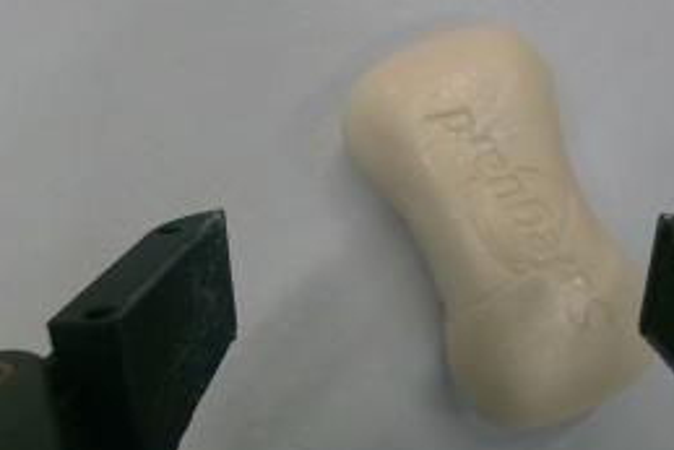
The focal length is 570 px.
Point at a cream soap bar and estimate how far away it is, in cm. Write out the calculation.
Location: (508, 222)
Endpoints: (418, 42), (584, 412)
Size in the image = √((584 - 418)² + (412 - 42)²) = 406 px
Real size ≈ 9.4 cm
Depth = focal length × real size / size in the image = 570 × 9.4 / 406 = 13.2 cm
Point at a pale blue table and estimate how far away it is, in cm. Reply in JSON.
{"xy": [48, 76], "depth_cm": 14.9}
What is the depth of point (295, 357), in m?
0.15
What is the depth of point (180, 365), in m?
0.09
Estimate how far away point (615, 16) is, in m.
0.16
